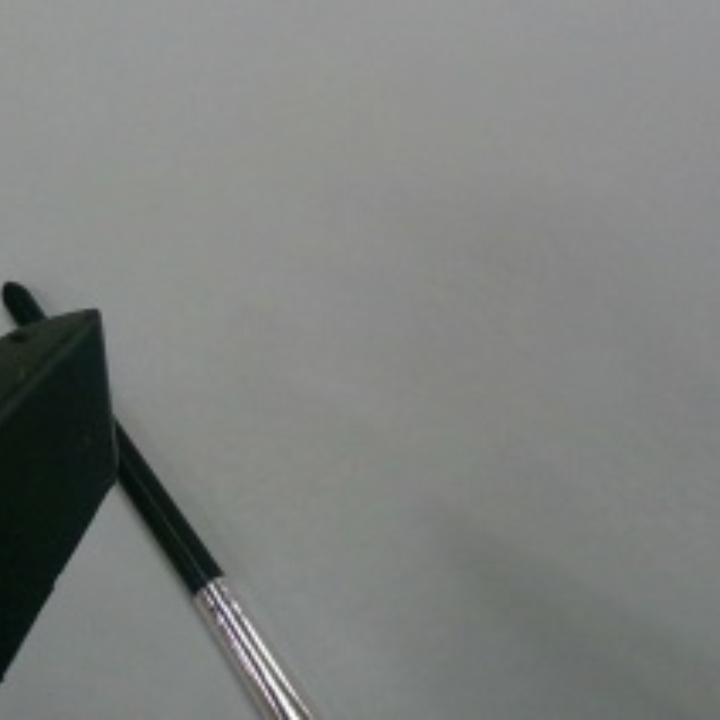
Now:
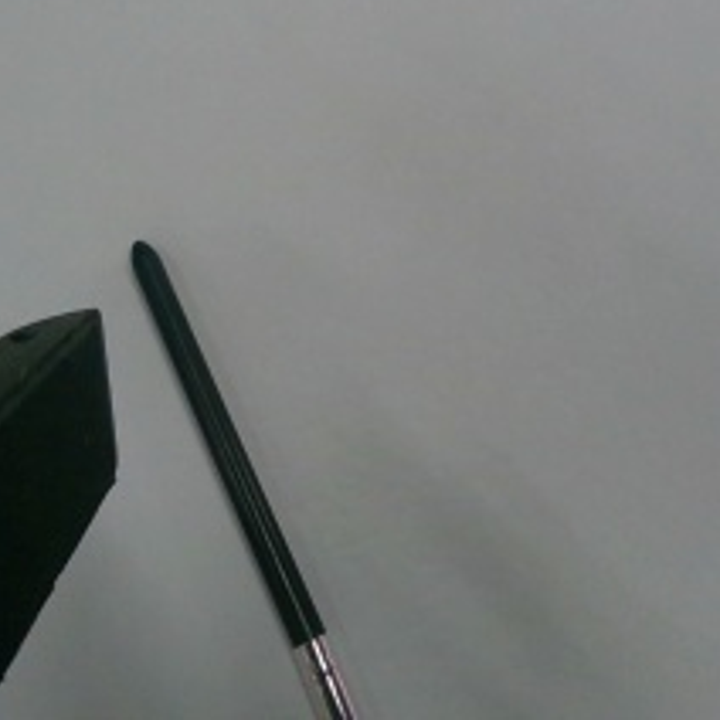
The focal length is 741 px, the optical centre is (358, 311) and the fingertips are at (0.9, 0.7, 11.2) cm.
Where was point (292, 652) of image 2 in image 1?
[191, 602]
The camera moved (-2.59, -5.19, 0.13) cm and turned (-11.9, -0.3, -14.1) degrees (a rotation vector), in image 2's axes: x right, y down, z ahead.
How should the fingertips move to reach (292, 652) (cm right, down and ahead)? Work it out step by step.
In image 1: (191, 602)
Lens distortion: small
Without the rotation = (191, 602) rotated by (11.9, 0.3, 14.1) degrees = (159, 391)
Disparity in y = 391 - 652 = -261 px
Pixels from centre = 391 - 311 = 80 px
Depth = (focal length * move down - pixels from centre * move ahead) / disparity = (741 * (-5.19) - 80 * 0.13) / (-261) = (-3845.79 - 10.4) / (-261) = -3856.19 / (-261) = 14.8 cm
Right of the camera = (x - centre x) * depth / focal length = (292 - 358) * 14.8 / 741 = -1.3 cm
Down from the camera = (y - centre y) * depth / focal length = (652 - 311) * 14.8 / 741 = 6.8 cm
From the fingertips = (right, down, depth) - fingertips = (-1.3, 6.8, 14.8) - (0.9, 0.7, 11.2) = (-2.2, 6.1, 3.6) cm
If I closed now, would that point be between the fingertips? no
